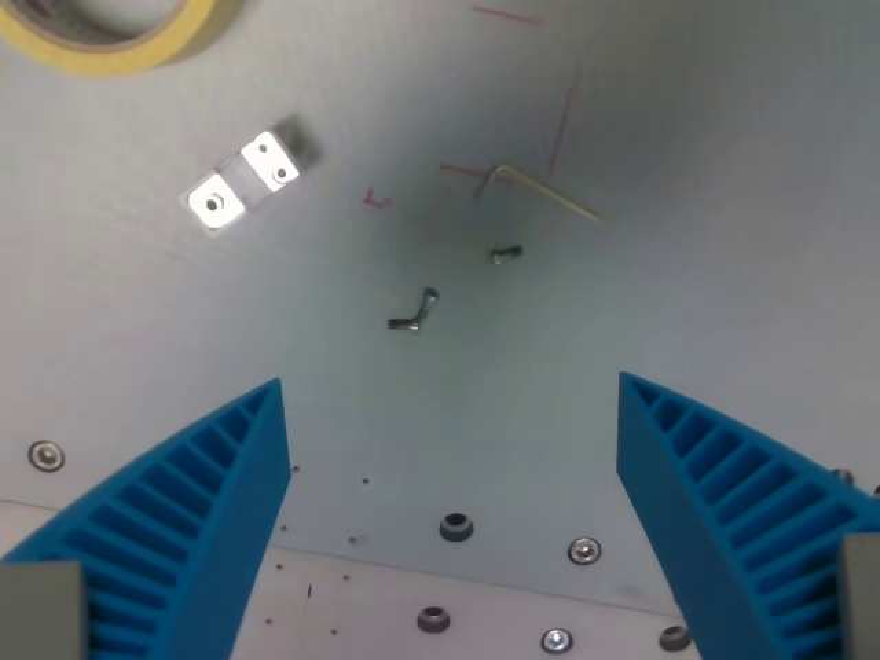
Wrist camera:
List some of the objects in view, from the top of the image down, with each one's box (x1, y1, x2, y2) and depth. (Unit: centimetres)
1. yellow tape roll: [0, 0, 243, 76], 30.6 cm
2. silver metal bracket: [184, 131, 300, 230], 34.0 cm
3. small metal screw: [490, 245, 524, 265], 38.3 cm
4. small metal screw: [29, 440, 65, 473], 42.3 cm
5. small metal screw: [568, 538, 602, 565], 44.4 cm
6. small metal screw: [659, 626, 692, 652], 46.4 cm

